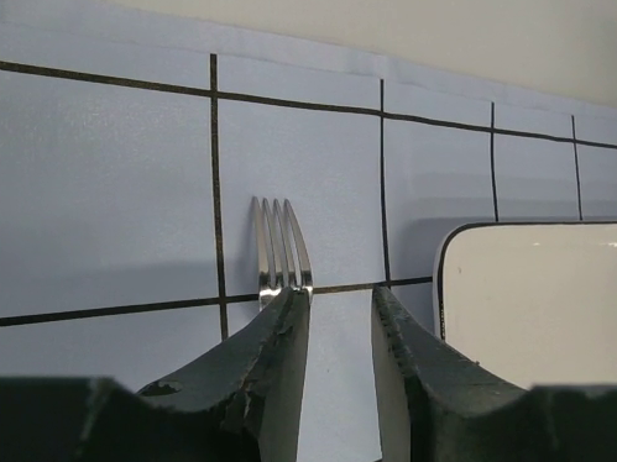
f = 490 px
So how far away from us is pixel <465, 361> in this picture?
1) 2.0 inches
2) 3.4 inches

2

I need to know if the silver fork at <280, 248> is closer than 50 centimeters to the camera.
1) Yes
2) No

1

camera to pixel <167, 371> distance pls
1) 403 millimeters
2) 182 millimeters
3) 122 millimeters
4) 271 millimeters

2

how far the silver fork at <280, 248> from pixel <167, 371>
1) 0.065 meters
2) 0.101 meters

1

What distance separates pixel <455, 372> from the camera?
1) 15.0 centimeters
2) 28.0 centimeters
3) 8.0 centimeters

3

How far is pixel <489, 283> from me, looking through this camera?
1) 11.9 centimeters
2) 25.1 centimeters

2

